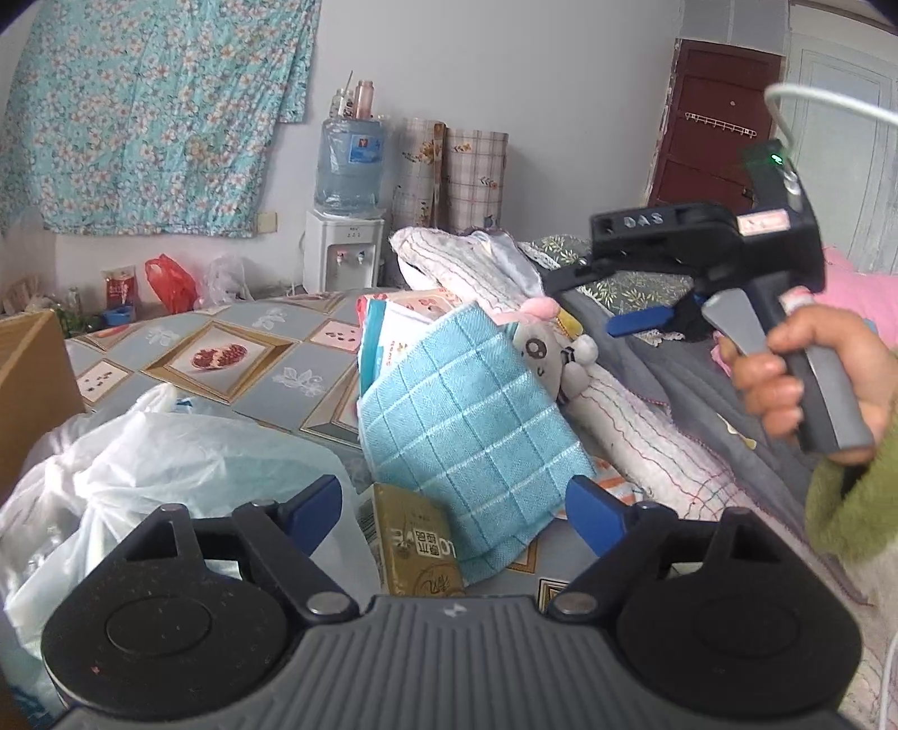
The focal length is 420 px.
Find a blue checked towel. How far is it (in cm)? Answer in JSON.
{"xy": [459, 424], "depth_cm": 27.1}
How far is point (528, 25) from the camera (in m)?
1.424
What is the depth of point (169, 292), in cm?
130.2
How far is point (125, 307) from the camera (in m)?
1.263
